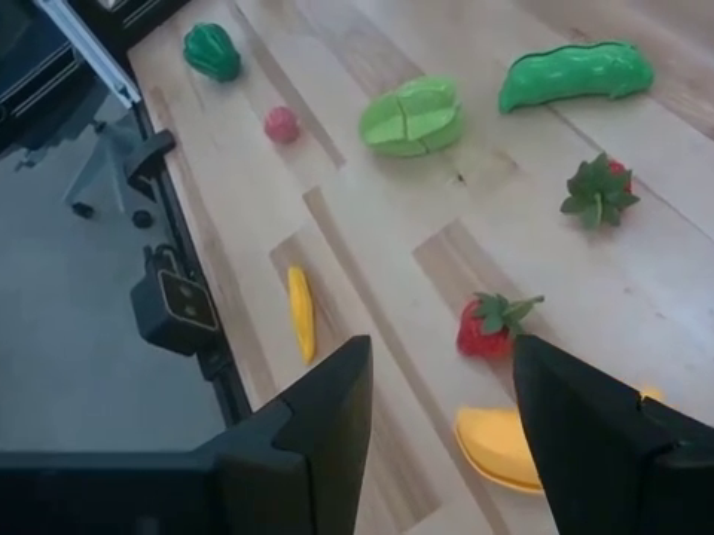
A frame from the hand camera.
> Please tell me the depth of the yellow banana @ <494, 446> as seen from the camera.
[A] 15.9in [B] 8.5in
B
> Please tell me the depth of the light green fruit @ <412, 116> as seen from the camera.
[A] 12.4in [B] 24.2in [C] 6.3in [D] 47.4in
A
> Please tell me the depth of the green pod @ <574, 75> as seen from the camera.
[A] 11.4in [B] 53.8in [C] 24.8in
A
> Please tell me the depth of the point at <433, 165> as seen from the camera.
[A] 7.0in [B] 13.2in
B
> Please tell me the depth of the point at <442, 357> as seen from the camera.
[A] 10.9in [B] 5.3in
A
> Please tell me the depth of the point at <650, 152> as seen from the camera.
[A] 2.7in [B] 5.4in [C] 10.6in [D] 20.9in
C
